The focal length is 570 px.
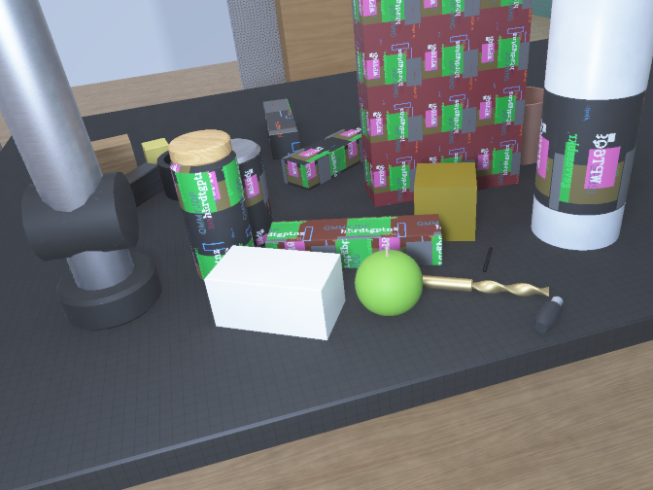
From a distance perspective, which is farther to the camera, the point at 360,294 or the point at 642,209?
the point at 642,209

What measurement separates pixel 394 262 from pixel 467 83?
26.7 cm

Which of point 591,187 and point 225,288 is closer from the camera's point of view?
point 225,288

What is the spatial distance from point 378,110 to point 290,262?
23.1 cm

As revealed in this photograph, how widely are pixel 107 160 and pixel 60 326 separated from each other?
32.4cm

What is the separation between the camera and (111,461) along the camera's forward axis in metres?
0.406

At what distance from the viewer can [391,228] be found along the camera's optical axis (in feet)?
1.890

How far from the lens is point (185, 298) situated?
57.1 centimetres

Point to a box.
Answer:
[277,291]

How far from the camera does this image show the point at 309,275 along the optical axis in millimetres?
486

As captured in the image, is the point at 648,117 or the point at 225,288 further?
the point at 648,117

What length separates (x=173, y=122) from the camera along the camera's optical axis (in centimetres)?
108.4

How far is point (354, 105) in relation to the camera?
3.473 feet

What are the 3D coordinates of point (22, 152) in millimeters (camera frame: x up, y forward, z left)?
(75, 464, 247)

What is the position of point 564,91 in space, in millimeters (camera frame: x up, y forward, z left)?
(138, 509, -214)

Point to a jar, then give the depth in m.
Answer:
[210, 195], 0.528 m

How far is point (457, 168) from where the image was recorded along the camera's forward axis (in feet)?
2.031

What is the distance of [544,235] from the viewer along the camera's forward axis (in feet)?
1.935

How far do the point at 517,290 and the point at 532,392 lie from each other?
98.9 cm
